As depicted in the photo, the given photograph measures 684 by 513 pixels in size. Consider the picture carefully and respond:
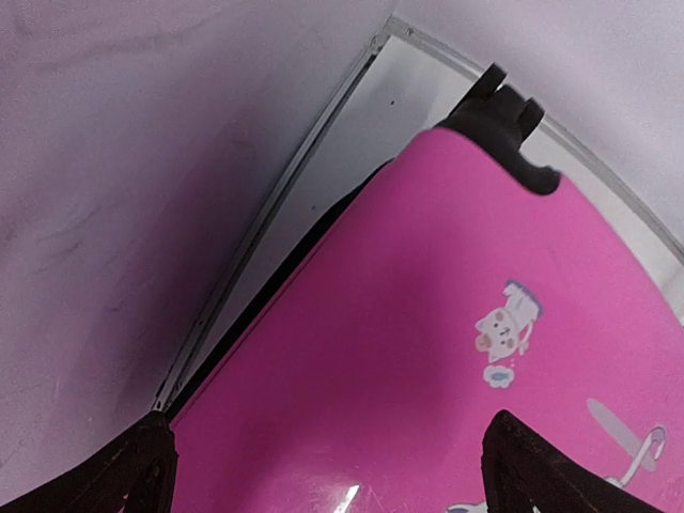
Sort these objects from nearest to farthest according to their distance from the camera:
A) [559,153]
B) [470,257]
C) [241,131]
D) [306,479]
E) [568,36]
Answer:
[306,479] → [470,257] → [241,131] → [568,36] → [559,153]

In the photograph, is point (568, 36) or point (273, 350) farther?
point (568, 36)

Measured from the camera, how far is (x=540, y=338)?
13.9 cm

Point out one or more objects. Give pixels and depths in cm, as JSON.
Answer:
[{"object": "pink lid", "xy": [428, 322], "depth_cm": 13.4}]

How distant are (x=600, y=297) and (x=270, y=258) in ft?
0.948

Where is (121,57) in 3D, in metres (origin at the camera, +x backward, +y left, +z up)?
(-0.083, 0.061, 0.056)

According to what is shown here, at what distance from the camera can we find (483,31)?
15.39 inches

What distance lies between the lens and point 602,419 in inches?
5.41

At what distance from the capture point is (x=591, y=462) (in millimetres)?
133

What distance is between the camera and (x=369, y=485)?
0.393ft

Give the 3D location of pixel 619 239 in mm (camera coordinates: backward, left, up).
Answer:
(-162, -161, 6)

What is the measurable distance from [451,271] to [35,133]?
0.145 metres

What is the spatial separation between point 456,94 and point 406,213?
14.40 inches

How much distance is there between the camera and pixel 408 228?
0.456 ft

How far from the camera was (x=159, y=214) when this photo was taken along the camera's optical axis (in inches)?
6.80

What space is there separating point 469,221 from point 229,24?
0.127m

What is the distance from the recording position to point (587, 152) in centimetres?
45.3

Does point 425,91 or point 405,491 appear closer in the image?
point 405,491
